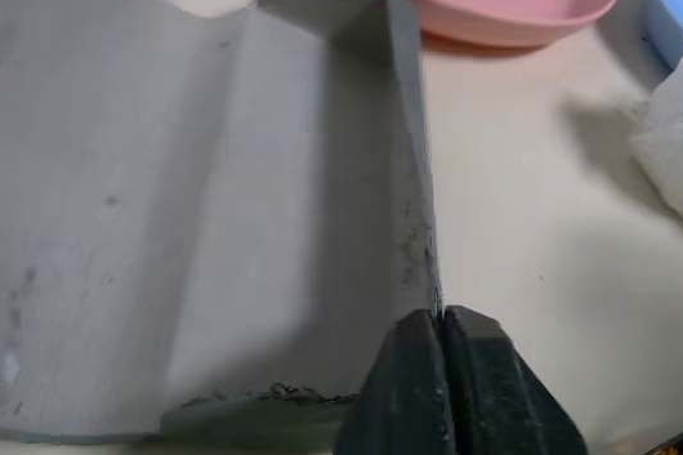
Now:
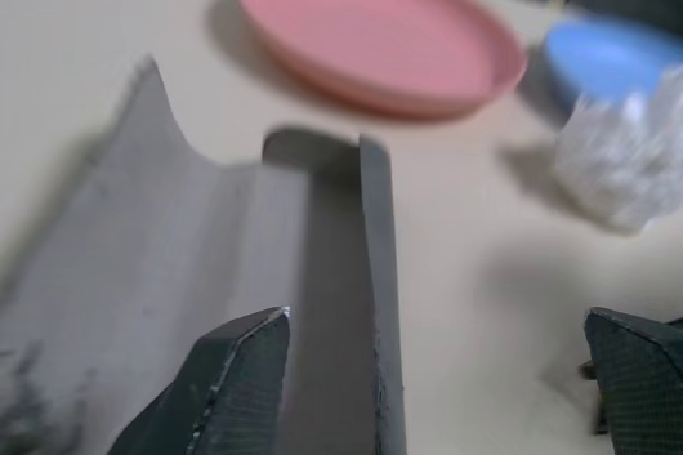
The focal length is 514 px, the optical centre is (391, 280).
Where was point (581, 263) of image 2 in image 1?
[657, 280]
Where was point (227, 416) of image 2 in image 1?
on the gripper
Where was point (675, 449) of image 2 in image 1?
on the gripper
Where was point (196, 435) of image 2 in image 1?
on the gripper
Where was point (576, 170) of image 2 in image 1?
[672, 147]
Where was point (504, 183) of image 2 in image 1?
[565, 152]
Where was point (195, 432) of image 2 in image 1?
on the gripper
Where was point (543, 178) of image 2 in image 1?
[618, 151]
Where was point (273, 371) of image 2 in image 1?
on the gripper
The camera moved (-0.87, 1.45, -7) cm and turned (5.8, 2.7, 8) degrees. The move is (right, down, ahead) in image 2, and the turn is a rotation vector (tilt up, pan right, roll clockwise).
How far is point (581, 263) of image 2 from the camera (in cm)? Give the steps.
Match in image 1: (657, 280)
Lens distortion: small
Corrected for the turn = (657, 280) rotated by (-5.8, -2.7, -8) degrees = (628, 297)
Disparity in x = 628 - 581 = 47 px
Pixels from centre = 628 - 391 = 237 px
Depth = (focal length × move right - pixels from centre × move ahead) / disparity = (514 × (-0.87) - 237 × (-7)) / 47 = (-447.18 - (-1659)) / 47 = 1211.82 / 47 = 25.8 cm
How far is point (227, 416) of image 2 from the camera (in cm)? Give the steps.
Match in image 1: it moves with the camera, so can't triangulate
Depth by eye ≈ 6.8 cm
